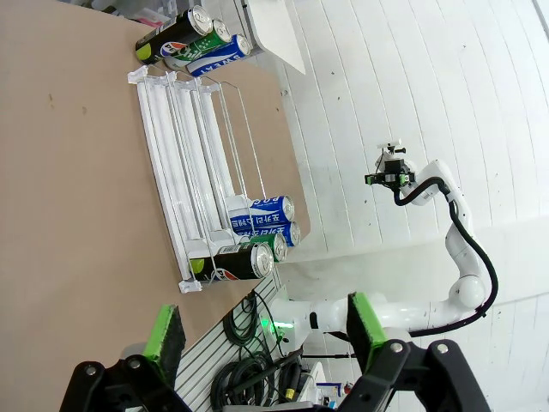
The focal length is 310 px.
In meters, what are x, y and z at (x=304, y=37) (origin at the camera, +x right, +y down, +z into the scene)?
(0.219, -1.184, 1.915)

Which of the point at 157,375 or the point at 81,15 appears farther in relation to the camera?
the point at 81,15

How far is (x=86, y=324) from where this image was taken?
0.325 metres

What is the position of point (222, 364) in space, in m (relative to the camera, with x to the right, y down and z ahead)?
(-0.138, 0.423, 0.774)

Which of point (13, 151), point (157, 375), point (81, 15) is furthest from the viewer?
point (81, 15)

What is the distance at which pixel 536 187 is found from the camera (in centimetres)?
153.0

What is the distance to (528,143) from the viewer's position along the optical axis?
1516 millimetres

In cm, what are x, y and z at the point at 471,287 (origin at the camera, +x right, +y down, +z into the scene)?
(56.3, 22.3, 74.2)

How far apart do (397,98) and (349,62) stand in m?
0.393

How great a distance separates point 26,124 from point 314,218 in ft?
6.418

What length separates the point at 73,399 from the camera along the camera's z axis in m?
0.073

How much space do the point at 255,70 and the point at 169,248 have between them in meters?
0.654

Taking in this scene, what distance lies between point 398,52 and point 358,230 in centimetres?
121.5

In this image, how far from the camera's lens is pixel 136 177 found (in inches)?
17.55

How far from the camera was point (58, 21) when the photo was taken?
0.313 m

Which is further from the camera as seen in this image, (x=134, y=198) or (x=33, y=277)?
(x=134, y=198)

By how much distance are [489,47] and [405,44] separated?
602mm

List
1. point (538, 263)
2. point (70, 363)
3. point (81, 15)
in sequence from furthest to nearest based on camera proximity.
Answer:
point (538, 263) > point (81, 15) > point (70, 363)

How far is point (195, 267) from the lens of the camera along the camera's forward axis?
1.614ft

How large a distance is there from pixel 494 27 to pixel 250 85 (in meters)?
1.854

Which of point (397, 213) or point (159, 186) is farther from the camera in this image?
point (397, 213)

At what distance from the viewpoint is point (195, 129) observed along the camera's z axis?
0.584 m

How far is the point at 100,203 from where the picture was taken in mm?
379
